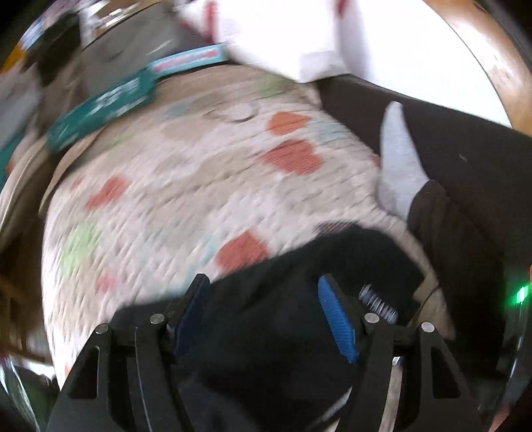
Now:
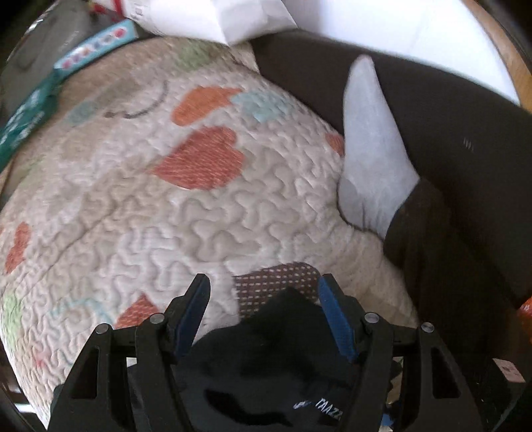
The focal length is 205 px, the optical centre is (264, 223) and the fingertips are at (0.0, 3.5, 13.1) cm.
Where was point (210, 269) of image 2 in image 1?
[300, 219]
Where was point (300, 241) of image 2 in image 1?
[354, 210]
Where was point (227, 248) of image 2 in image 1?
[312, 207]
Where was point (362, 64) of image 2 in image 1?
[393, 107]
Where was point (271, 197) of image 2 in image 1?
[336, 184]
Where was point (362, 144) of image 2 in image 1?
[392, 158]
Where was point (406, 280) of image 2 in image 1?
[423, 244]
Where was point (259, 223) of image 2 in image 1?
[330, 197]
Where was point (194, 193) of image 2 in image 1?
[290, 175]
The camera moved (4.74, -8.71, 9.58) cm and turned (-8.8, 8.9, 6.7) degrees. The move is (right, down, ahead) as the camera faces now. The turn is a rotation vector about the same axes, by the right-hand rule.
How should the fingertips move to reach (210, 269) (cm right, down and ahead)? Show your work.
Match in image 1: (300, 219)
Lens distortion: small
Corrected for the turn = (300, 219) rotated by (8.8, -8.9, -6.7) degrees = (266, 185)
Shift in y = 185 − 269 = -84 px
Pixels from centre = 185 − 223 = -38 px
Depth = (focal length × move down − pixels from centre × move ahead) / shift = (205 × (-8.71) − (-38) × 9.58) / (-84) = (-1785.55 − (-364.04)) / (-84) = -1421.51 / (-84) = 16.9 cm
Right of the camera ≈ -4.7 cm
Down from the camera ≈ 4.0 cm
From the fingertips = (right, down, depth) − fingertips = (-4.7, 4.0, 16.9) − (0.0, 3.5, 13.1) = (-4.7, 0.5, 3.8) cm
Between the fingers? no
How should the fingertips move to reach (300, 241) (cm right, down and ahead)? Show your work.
Match in image 1: (354, 210)
Lens distortion: small
Corrected for the turn = (354, 210) rotated by (8.8, -8.9, -6.7) degrees = (316, 171)
Shift in y = 171 − 241 = -70 px
Pixels from centre = 171 − 223 = -52 px
Depth = (focal length × move down − pixels from centre × move ahead) / shift = (205 × (-8.71) − (-52) × 9.58) / (-70) = (-1785.55 − (-498.16)) / (-70) = -1287.39 / (-70) = 18.4 cm
Right of the camera = (x − centre x) × depth / focal length = (300 − 264) × 18.4 / 205 = 3.2 cm
Down from the camera = (y − centre y) × depth / focal length = (241 − 223) × 18.4 / 205 = 1.6 cm
From the fingertips = (right, down, depth) − fingertips = (3.2, 1.6, 18.4) − (0.0, 3.5, 13.1) = (3.2, -1.9, 5.3) cm
Between the fingers? no
